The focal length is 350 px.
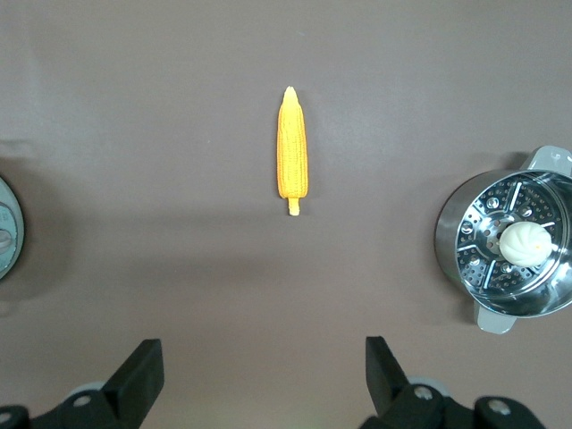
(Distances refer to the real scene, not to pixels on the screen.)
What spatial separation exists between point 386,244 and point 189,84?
435 mm

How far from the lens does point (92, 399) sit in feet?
0.34

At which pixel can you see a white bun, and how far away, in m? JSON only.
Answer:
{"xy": [523, 241], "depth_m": 0.564}

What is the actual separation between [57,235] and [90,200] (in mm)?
91

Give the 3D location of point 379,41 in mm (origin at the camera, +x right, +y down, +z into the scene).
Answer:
(149, -286, 563)

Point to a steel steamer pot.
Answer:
[465,259]

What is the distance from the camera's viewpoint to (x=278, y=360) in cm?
64.3

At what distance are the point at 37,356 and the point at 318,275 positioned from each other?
0.55 metres

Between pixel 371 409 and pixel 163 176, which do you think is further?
pixel 371 409

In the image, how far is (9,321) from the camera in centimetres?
64.2

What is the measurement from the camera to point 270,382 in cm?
64.9

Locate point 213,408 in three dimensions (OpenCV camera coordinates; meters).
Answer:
(-0.144, 0.371, 0.659)

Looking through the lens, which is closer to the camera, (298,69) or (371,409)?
(298,69)

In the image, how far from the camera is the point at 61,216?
2.011 feet

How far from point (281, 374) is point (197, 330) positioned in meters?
0.18

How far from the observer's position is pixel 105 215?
61.1 cm

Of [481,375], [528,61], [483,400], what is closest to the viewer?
[483,400]

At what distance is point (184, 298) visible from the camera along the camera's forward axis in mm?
630

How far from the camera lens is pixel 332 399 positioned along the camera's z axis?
2.140 ft
